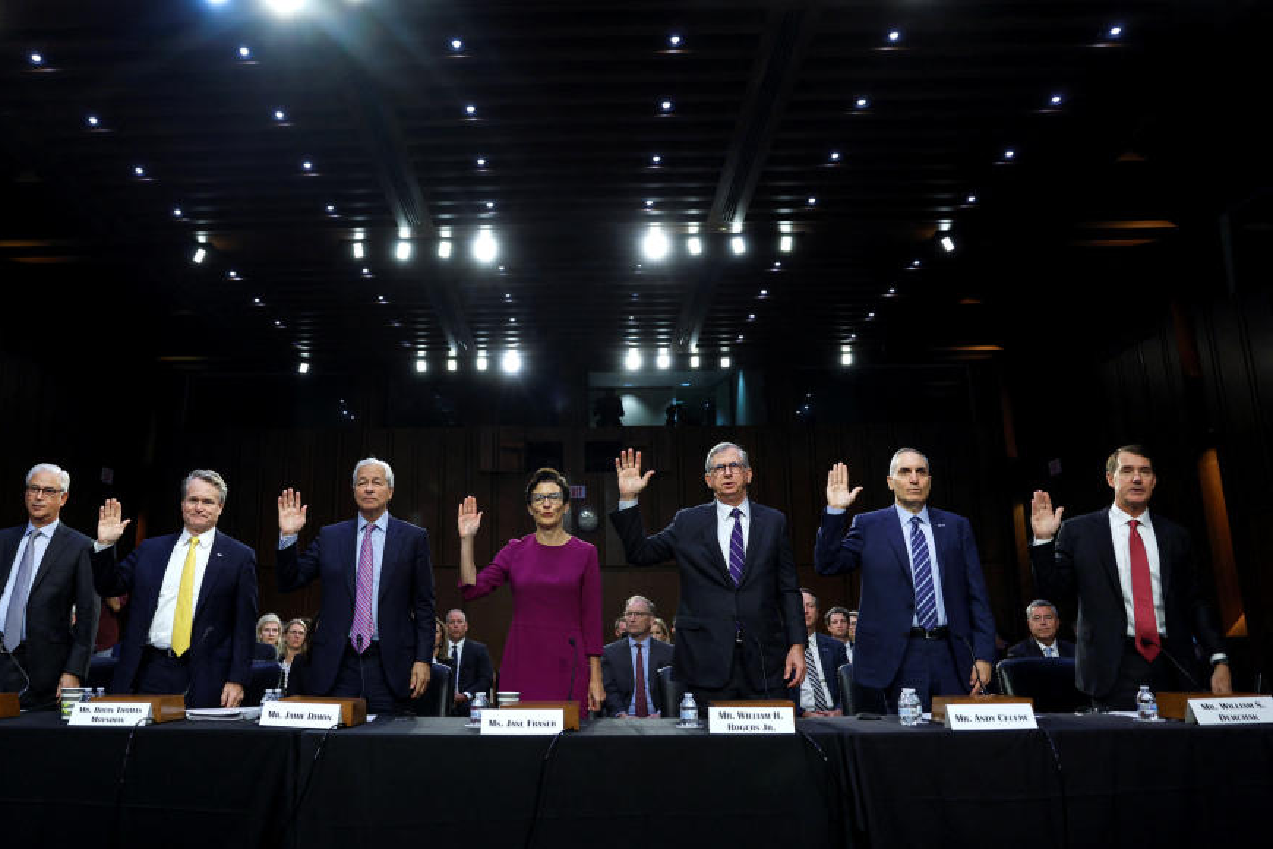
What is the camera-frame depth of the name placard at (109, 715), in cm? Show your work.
Opposite edges: (69, 714), (152, 715)
True size across the line of sight ≈ 19.8 cm
Size in pixels = √((152 - 69)² + (715 - 714)²) = 83 px
Focal length ≈ 870 px
Depth = focal length × true size / size in pixels = 870 × 19.8 / 83 = 207.5 cm
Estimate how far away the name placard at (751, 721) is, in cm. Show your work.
Opposite edges: (707, 720), (794, 720)
True size across the line of sight ≈ 19.7 cm
Size in pixels = 794 - 707 = 87 px
Depth = focal length × true size / size in pixels = 870 × 19.7 / 87 = 197.0 cm
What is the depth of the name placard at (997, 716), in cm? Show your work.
Opposite edges: (945, 717), (1035, 716)
True size across the line of sight ≈ 20.9 cm
Size in pixels = √((1035 - 945)² + (717 - 716)²) = 90 px
Depth = focal length × true size / size in pixels = 870 × 20.9 / 90 = 202.0 cm
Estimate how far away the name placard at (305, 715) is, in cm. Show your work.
Opposite edges: (260, 713), (342, 717)
True size across the line of sight ≈ 19.7 cm
Size in pixels = √((342 - 260)² + (717 - 713)²) = 82 px
Depth = focal length × true size / size in pixels = 870 × 19.7 / 82 = 209.0 cm
